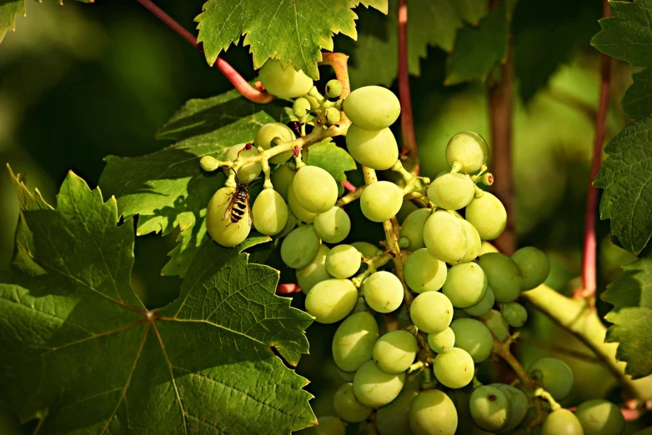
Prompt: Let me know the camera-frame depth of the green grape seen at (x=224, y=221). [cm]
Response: 33

